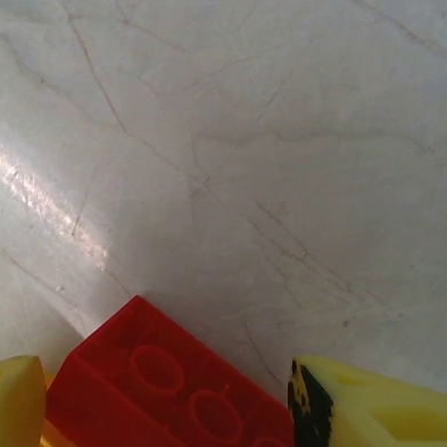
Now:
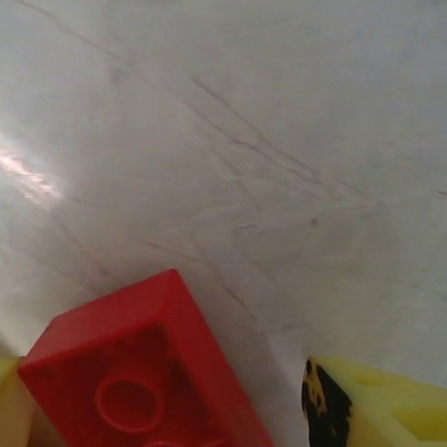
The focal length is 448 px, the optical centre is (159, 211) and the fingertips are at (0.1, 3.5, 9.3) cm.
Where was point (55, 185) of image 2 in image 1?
[132, 271]
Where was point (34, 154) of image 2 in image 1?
[119, 245]
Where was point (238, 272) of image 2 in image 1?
[279, 358]
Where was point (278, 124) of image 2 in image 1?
[321, 243]
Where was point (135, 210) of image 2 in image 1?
[197, 299]
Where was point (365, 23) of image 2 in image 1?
[394, 175]
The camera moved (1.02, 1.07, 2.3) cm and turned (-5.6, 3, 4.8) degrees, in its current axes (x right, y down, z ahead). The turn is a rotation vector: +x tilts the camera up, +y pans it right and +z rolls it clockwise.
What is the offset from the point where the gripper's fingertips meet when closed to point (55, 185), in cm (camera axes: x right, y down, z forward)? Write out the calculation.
In image 1: (132, 271)
Lens distortion: small
With the camera's turn undone = (132, 271) rotated by (5.6, -3, -4.8) degrees = (112, 230)
Disparity in x = 112 − 55 = 57 px
Pixels from centre = 112 − 159 = -47 px
Depth = (focal length × move right − pixels from centre × move ahead) ÷ disparity = (448 × 1.02 − (-47) × 2.3) ÷ 57 = (456.96 − (-108.1)) ÷ 57 = 565.06 ÷ 57 = 9.9 cm
Right of the camera = (x − centre x) × depth ÷ focal length = (55 − 159) × 9.9 ÷ 448 = -2.3 cm
Down from the camera = (y − centre y) × depth ÷ focal length = (185 − 211) × 9.9 ÷ 448 = -0.6 cm
From the fingertips = (right, down, depth) − fingertips = (-2.3, -0.6, 9.9) − (0.1, 3.5, 9.3) = (-2.4, -4.1, 0.6) cm
Between the fingers? no
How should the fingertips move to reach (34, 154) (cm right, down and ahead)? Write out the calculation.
In image 1: (119, 245)
Lens distortion: small
With the camera's turn undone = (119, 245) rotated by (5.6, -3, -4.8) degrees = (97, 205)
Disparity in x = 97 − 34 = 63 px
Pixels from centre = 97 − 159 = -62 px
Depth = (focal length × move right − pixels from centre × move ahead) ÷ disparity = (448 × 1.02 − (-62) × 2.3) ÷ 63 = (456.96 − (-142.6)) ÷ 63 = 599.56 ÷ 63 = 9.5 cm
Right of the camera = (x − centre x) × depth ÷ focal length = (34 − 159) × 9.5 ÷ 448 = -2.7 cm
Down from the camera = (y − centre y) × depth ÷ focal length = (154 − 211) × 9.5 ÷ 448 = -1.2 cm
From the fingertips = (right, down, depth) − fingertips = (-2.7, -1.2, 9.5) − (0.1, 3.5, 9.3) = (-2.8, -4.7, 0.2) cm
Between the fingers? no
